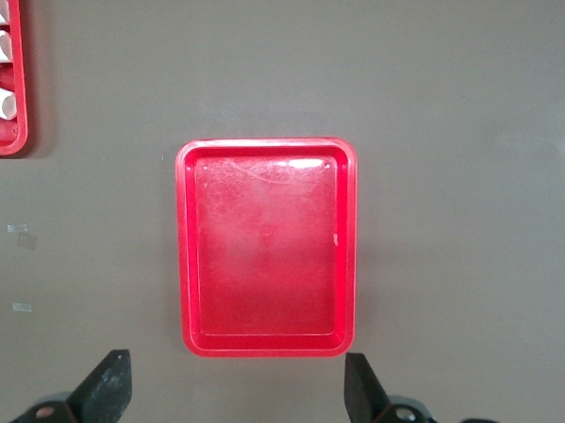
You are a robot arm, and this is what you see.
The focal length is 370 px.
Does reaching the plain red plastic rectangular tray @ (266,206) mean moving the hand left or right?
right
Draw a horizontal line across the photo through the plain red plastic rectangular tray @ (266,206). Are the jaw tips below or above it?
below
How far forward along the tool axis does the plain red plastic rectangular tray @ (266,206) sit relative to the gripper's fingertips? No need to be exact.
41 cm
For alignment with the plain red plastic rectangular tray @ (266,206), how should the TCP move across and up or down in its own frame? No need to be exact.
2 cm right and 4 cm up
